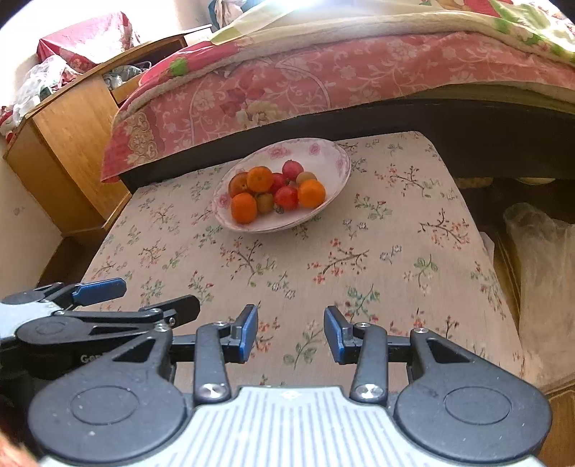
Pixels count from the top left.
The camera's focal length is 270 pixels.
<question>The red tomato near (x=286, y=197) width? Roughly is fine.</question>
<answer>3 cm.</answer>
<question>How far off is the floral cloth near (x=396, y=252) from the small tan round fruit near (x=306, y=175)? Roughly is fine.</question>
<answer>14 cm.</answer>
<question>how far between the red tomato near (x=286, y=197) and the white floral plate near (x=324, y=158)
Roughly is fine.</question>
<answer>9 cm.</answer>
